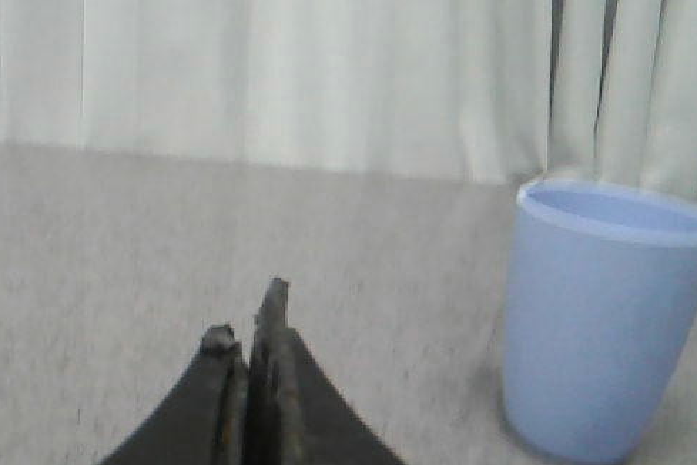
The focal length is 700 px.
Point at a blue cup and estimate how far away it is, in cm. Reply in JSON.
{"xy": [610, 260], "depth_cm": 26.1}
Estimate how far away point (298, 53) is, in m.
0.769
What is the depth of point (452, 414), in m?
0.330
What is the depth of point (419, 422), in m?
0.320
